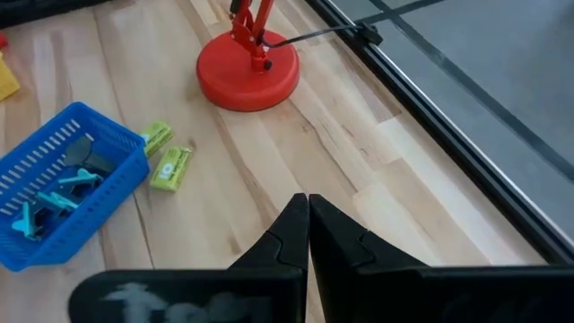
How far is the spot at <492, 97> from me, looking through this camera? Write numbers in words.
Sixty-seven inches
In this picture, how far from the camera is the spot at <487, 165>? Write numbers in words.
Thirteen inches
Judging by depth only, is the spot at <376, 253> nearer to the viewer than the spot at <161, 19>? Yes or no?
Yes
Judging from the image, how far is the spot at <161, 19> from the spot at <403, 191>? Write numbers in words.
Nineteen inches
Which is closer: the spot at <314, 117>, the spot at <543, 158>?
The spot at <314, 117>
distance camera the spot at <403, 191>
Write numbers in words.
Thirteen inches
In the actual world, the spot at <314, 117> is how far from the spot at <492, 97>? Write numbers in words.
Seventy inches
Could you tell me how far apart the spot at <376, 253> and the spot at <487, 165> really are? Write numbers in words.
Fourteen inches
